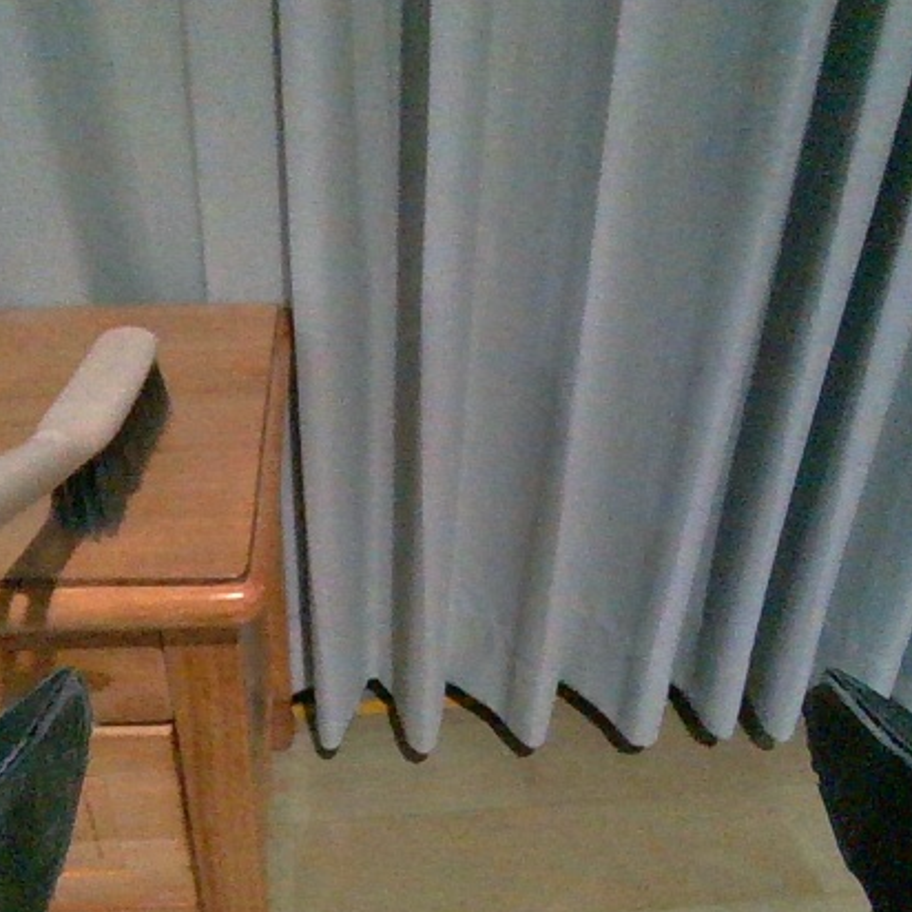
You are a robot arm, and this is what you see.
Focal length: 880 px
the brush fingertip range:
0.353 meters
